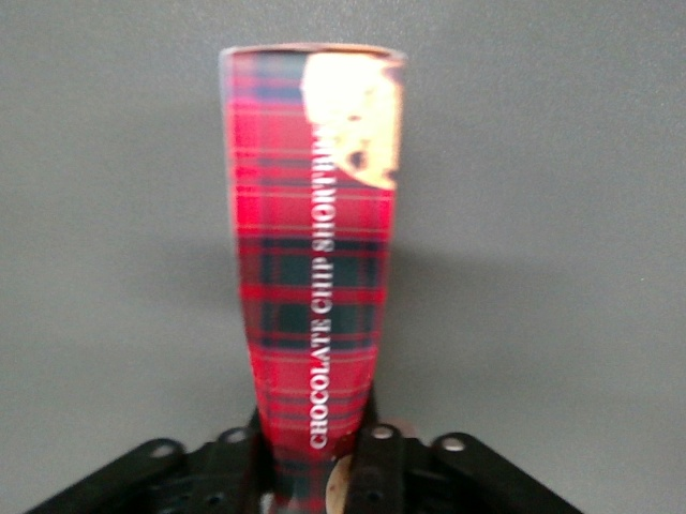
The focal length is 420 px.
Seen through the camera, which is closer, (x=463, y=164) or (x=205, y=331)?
(x=463, y=164)

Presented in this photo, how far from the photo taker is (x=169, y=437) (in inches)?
8.62

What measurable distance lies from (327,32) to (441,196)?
0.083 metres

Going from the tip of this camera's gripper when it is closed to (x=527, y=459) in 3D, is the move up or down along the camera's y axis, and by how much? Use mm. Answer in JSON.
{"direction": "down", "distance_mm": 55}

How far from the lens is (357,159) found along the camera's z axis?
96 millimetres

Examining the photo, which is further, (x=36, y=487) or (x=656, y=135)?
(x=36, y=487)

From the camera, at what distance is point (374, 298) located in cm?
10.7

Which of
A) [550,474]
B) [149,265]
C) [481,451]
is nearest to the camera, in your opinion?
[481,451]

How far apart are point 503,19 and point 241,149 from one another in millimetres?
134

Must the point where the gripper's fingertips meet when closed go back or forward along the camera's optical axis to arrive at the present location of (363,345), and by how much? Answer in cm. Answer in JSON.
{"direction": "back", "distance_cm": 5.4}

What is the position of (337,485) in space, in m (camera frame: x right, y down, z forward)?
(-0.003, 0.063, 0.117)

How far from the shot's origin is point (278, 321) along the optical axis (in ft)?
0.345

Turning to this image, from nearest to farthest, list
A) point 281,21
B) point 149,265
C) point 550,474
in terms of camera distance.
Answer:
point 281,21, point 149,265, point 550,474

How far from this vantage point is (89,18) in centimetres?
16.6

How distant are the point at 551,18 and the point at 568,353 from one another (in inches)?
6.00

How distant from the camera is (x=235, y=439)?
115mm

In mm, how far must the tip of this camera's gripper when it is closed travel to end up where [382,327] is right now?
53

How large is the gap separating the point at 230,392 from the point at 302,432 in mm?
111

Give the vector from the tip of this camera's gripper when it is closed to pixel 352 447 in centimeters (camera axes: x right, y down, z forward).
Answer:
(1.4, 0.0, -4.6)

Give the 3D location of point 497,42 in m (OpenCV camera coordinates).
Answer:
(0.062, -0.090, 0.169)

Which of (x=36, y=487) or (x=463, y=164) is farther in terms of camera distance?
(x=36, y=487)

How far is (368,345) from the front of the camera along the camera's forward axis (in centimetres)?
11.0

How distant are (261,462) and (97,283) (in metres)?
0.129

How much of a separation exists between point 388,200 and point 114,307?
162mm

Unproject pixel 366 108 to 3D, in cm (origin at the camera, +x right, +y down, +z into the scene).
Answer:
(0.4, -3.5, 9.4)

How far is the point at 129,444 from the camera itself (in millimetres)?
220

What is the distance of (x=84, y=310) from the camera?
20.0 centimetres
